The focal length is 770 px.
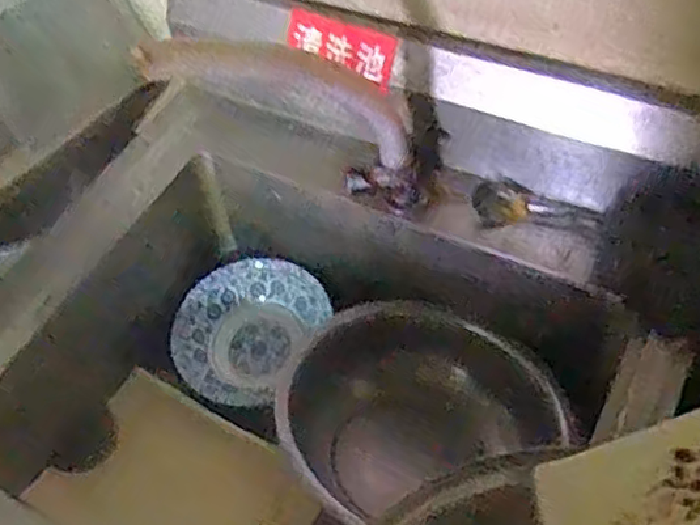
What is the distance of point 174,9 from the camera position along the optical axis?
35.58 inches

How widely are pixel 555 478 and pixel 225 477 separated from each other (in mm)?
438

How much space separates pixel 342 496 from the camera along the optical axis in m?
0.790

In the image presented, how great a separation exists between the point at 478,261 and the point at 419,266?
6.3cm

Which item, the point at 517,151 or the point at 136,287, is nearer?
the point at 517,151

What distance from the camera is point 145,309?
90.3 centimetres

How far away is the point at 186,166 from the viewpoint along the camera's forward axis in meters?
0.872

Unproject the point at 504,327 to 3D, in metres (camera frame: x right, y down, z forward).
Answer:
(0.162, 0.069, 0.808)

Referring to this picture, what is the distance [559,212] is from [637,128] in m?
0.107

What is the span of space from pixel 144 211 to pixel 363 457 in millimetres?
359

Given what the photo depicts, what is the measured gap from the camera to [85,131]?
2.941ft

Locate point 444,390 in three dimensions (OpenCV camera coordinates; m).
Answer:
(0.100, 0.136, 0.813)

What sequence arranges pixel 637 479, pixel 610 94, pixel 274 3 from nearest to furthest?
pixel 637 479 < pixel 610 94 < pixel 274 3

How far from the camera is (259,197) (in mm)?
919

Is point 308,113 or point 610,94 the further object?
point 308,113

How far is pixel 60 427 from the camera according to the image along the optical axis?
0.848 meters

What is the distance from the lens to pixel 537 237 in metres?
0.785

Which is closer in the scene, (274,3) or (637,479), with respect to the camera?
(637,479)

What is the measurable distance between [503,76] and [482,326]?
10.07 inches

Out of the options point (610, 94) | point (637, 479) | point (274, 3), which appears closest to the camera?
point (637, 479)

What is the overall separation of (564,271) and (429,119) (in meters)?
0.205

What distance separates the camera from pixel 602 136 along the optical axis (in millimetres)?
741

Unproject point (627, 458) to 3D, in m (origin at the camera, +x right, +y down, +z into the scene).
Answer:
(0.164, 0.116, 0.455)
